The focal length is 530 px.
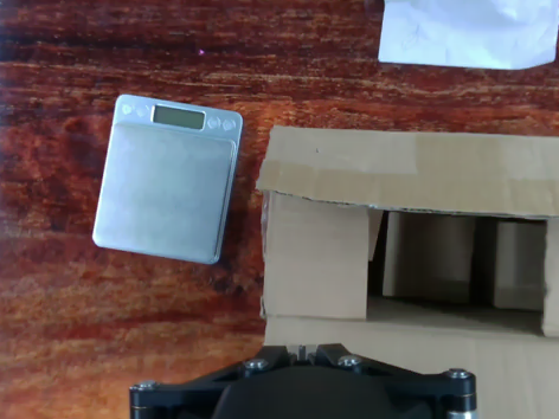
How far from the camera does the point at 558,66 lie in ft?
1.387

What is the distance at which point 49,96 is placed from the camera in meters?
0.471

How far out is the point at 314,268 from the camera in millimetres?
297

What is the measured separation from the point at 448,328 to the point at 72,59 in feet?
1.233

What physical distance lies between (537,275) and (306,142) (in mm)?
190

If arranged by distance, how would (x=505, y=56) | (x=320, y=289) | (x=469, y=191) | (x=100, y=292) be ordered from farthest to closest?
(x=100, y=292) > (x=505, y=56) > (x=320, y=289) > (x=469, y=191)

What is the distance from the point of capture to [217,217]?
0.435 meters

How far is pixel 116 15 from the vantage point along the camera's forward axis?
46.7cm

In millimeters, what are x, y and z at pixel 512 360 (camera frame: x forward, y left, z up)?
(276, -123, -80)

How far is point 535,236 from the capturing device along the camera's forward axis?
1.170 ft

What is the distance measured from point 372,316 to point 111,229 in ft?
0.777

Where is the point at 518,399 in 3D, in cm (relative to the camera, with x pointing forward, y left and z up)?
(26.9, -12.3, -9.8)

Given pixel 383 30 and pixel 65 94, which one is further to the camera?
pixel 65 94

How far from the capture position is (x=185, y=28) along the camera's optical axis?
1.509 ft

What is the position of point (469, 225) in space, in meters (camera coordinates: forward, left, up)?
(0.366, -0.132, -0.011)

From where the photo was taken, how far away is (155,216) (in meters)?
0.441

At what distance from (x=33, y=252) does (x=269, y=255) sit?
0.859 ft

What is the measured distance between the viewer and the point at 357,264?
0.295 meters

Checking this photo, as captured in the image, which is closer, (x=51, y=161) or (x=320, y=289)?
(x=320, y=289)

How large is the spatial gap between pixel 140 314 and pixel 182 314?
0.036 metres

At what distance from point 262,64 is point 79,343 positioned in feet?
0.917

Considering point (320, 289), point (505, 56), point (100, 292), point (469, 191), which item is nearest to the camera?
point (469, 191)

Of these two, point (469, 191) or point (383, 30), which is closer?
point (469, 191)
